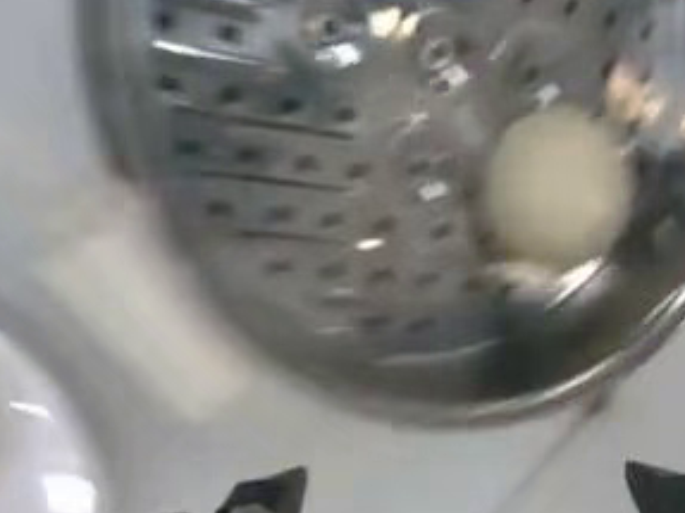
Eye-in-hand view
how far away is the point at x=578, y=208 from the camera in this shot
A rough figure will do. Say it as you would aloud.
fourteen inches
Of the point at x=366, y=449 and the point at x=230, y=192, which is a longer way from the camera?
the point at x=366, y=449
At what distance from the camera does the point at x=428, y=141 appear? A rough figure will do. Say it as you would aloud.
fourteen inches
